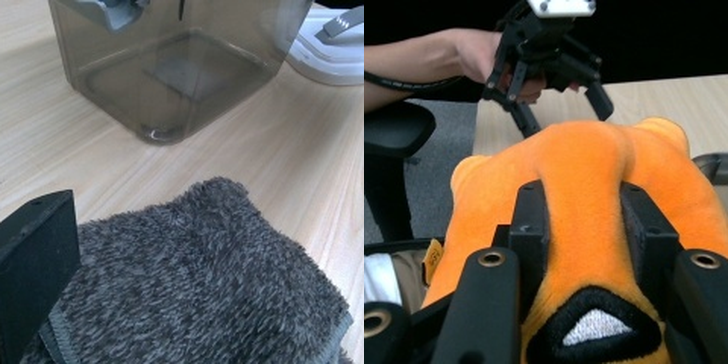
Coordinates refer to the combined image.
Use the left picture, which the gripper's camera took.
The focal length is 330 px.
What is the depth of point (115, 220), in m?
0.18
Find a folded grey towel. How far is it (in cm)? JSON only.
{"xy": [193, 279], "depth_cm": 15.5}
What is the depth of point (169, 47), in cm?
19.4
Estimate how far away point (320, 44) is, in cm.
39.1
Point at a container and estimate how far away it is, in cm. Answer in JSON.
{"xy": [178, 69], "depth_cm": 20.7}
